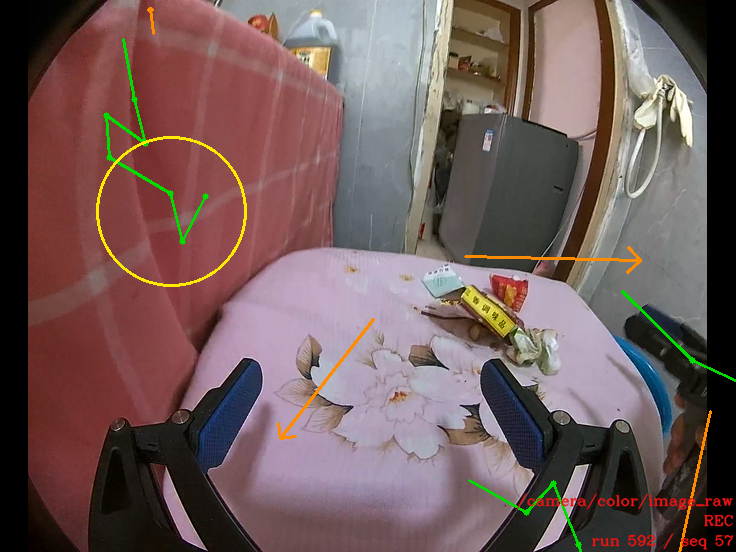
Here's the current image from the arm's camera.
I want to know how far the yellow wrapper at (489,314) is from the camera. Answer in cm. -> Roughly 20.2 cm.
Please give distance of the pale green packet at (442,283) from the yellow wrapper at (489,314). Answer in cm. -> Close to 8.2 cm.
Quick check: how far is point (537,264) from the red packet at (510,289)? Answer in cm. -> They're about 115.8 cm apart.
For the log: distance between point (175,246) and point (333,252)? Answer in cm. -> It comes to 19.9 cm.
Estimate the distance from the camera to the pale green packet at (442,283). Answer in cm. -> 27.6 cm from the camera.
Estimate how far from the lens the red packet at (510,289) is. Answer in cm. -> The depth is 26.1 cm.
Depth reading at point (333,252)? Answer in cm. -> About 30.8 cm from the camera.
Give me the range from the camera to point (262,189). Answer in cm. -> It's roughly 22.8 cm from the lens.
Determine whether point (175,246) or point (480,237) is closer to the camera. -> Point (175,246).
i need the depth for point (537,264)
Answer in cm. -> The camera is 115.5 cm from point (537,264).
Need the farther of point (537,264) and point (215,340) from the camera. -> Point (537,264) is deeper.
